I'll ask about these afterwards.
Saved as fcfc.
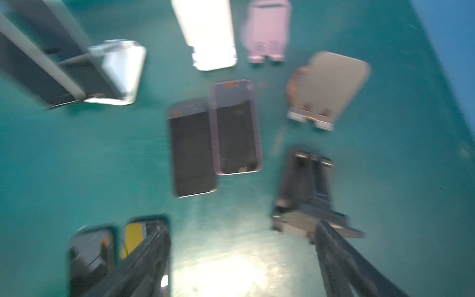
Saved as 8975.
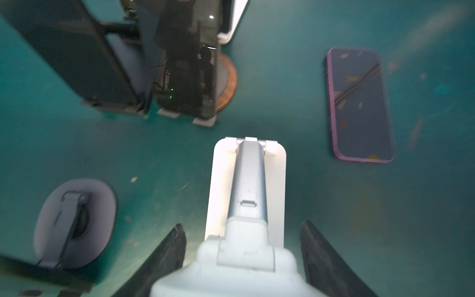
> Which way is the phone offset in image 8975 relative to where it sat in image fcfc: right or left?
right
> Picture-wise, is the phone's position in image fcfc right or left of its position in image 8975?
left
